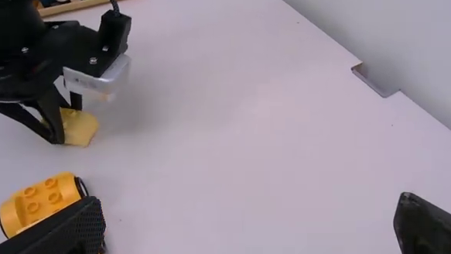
Question: Would the gripper still be short of the square pale-yellow plastic block at column 80, row 125 after advancing 10 centimeters in the direction it points?
A: Yes
B: No
Answer: A

Question: What side-to-side motion aligns the claw with the square pale-yellow plastic block at column 80, row 125?
A: left by 17 centimeters
B: right by 17 centimeters
Answer: A

